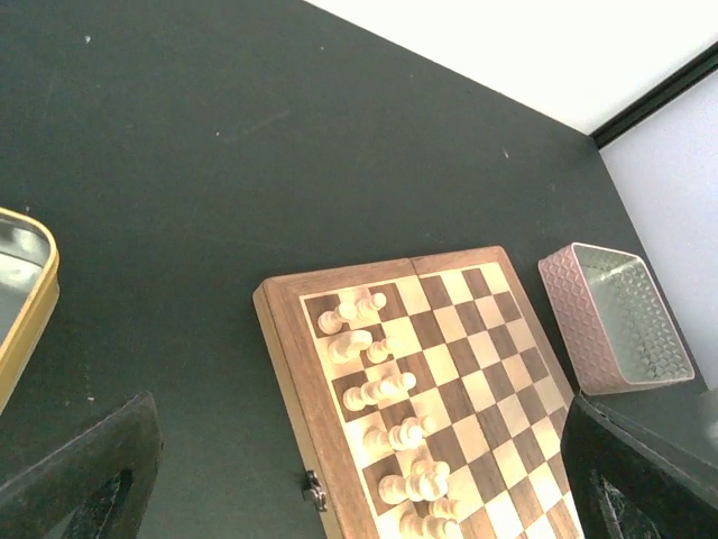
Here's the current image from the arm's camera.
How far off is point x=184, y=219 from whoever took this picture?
32.6 centimeters
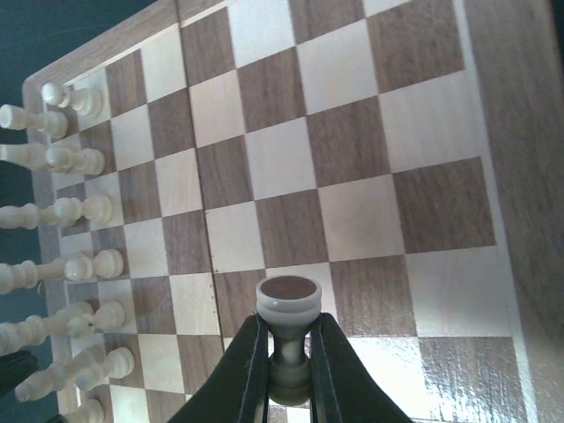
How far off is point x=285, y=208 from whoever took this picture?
14.8 centimeters
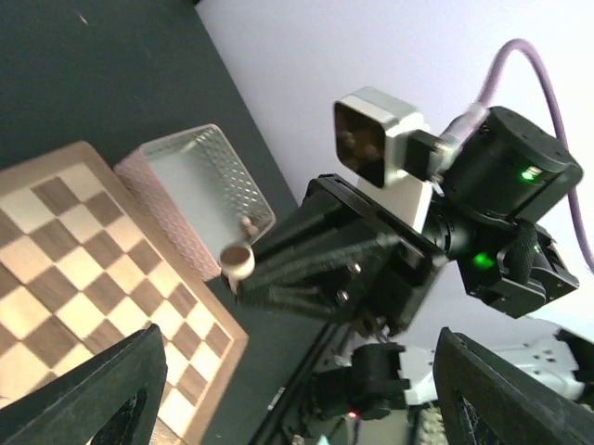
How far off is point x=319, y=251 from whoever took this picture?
18.5 centimeters
